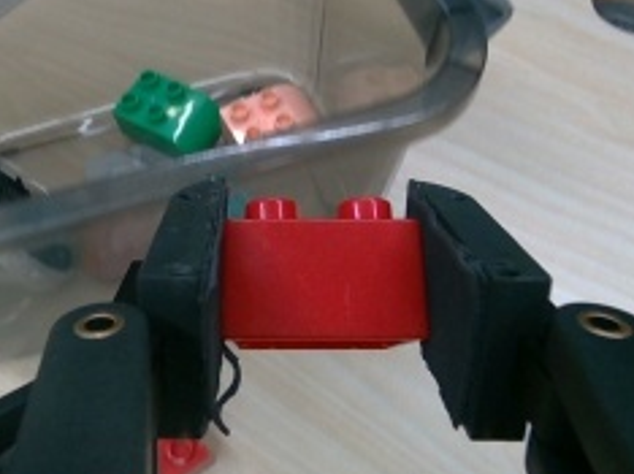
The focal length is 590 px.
<question>Roughly how long would you say the green studded brick at x=169, y=109 is? [cm]</question>
<answer>5 cm</answer>
<question>What's the distance from my viewpoint to the red rectangular plastic building brick at x=318, y=277? [cm]</question>
<answer>9 cm</answer>
<question>The green studded brick at x=169, y=109 — how wide is it in reality? [cm]</question>
<answer>4 cm</answer>
<question>What's the as-the-crow-flies distance from the salmon-pink brick at x=272, y=109 to the red rectangular plastic building brick at x=318, y=277? [cm]</question>
<answer>20 cm</answer>
